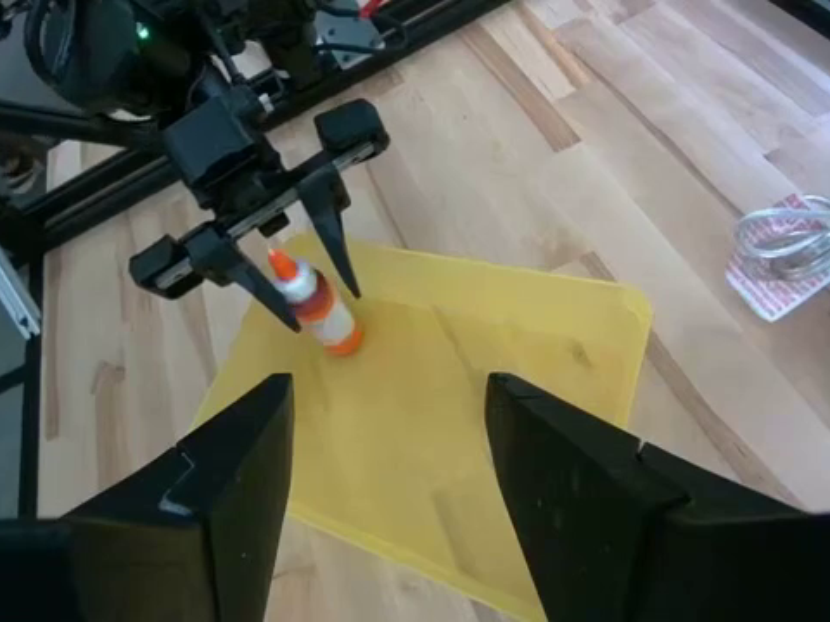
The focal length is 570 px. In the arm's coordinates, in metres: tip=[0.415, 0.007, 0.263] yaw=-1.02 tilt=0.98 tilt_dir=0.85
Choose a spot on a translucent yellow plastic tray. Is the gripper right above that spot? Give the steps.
Translucent yellow plastic tray: at (464, 318)
Going straight down, the gripper lands at: (558, 568)
Gap right in the picture ≈ -0.035 m
Gap up in the picture ≈ 0.169 m
Picture right, in the arm's axes = (cos(yaw), sin(yaw)) = (cos(-1.02), sin(-1.02)) = (0.523, -0.852)
Picture up, in the arm's axes = (-sin(yaw), cos(yaw)) = (0.852, 0.523)
Move = gap right × picture right + gap up × picture up = -0.035 × (0.523, -0.852) + 0.169 × (0.852, 0.523) = (0.126, 0.118) m
Target = tip + move = (0.415, 0.007) + (0.126, 0.118) = (0.541, 0.125) m
Distance to move = √(0.126² + 0.118²) = 0.173 m
Lined up (within 0.02 m)? 0.173 ≥ 0.02, so no
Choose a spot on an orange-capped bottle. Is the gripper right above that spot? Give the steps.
Orange-capped bottle: at (322, 311)
Going straight down, the gripper lands at: (558, 568)
Gap right in the picture ≈ -0.116 m
Gap up in the picture ≈ 0.157 m
Picture right, in the arm's axes = (cos(yaw), sin(yaw)) = (cos(-1.02), sin(-1.02)) = (0.523, -0.852)
Picture up, in the arm's axes = (-sin(yaw), cos(yaw)) = (0.852, 0.523)
Move = gap right × picture right + gap up × picture up = -0.116 × (0.523, -0.852) + 0.157 × (0.852, 0.523) = (0.073, 0.181) m
Target = tip + move = (0.415, 0.007) + (0.073, 0.181) = (0.488, 0.188) m
Distance to move = √(0.073² + 0.181²) = 0.195 m
Lined up (within 0.02 m)? 0.195 ≥ 0.02, so no
